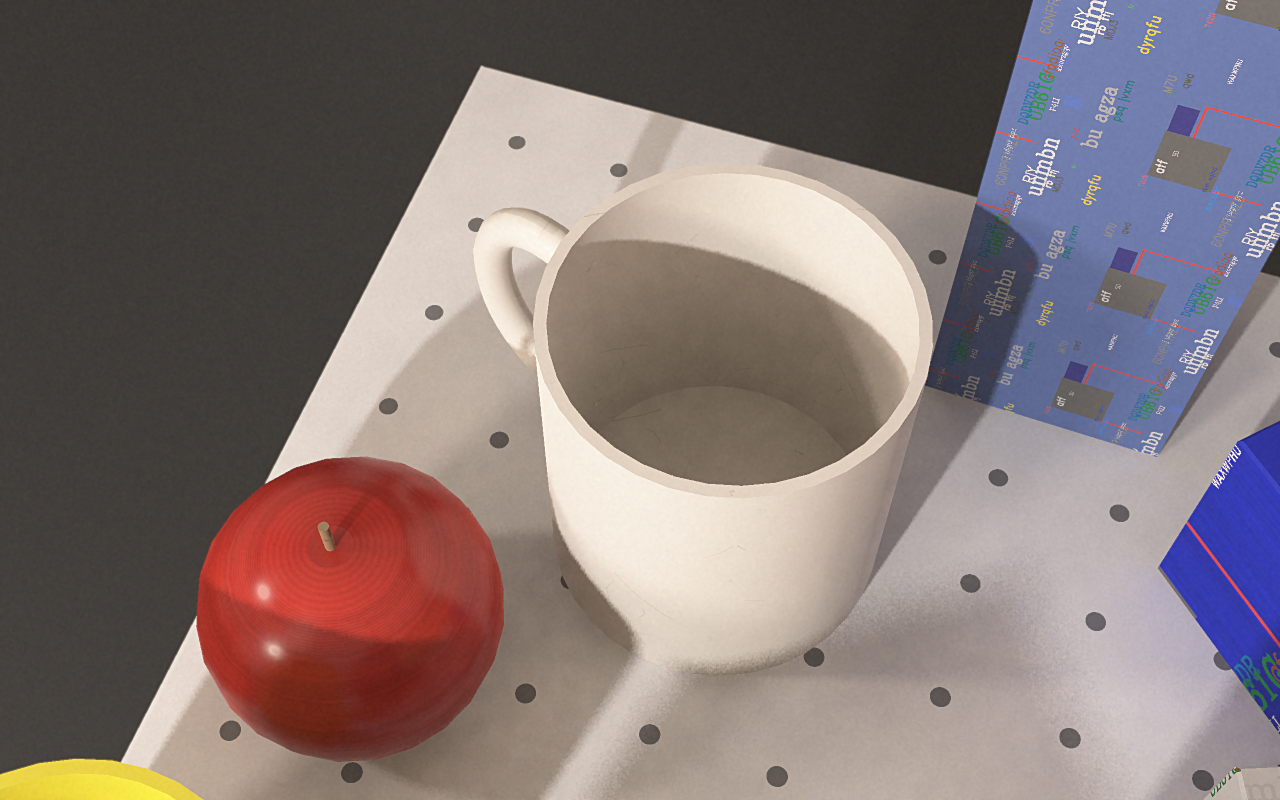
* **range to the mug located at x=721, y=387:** 48 centimeters
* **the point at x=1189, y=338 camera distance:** 43 centimeters
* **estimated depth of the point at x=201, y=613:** 40 centimeters
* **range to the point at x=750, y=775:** 43 centimeters
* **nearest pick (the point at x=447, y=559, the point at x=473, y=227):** the point at x=447, y=559
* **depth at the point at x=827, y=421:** 47 centimeters
